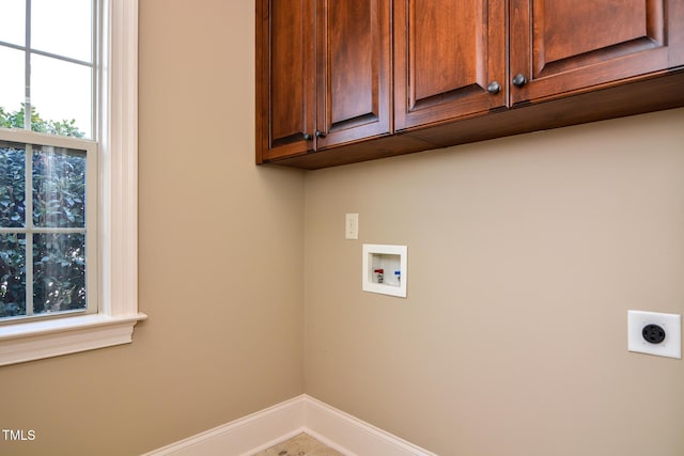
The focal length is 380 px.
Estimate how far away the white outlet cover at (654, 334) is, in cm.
114.2
